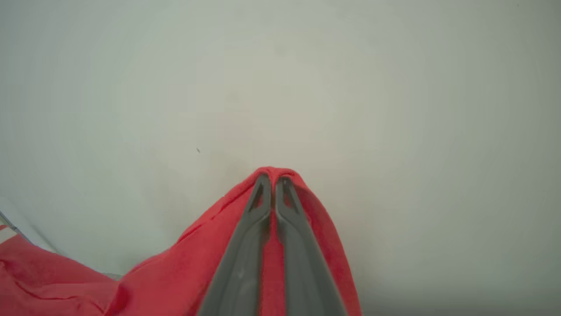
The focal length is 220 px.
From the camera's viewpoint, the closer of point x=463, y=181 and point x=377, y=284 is point x=463, y=181.
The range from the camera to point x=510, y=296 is 31.5 cm.
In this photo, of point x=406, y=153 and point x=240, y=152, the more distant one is point x=240, y=152.
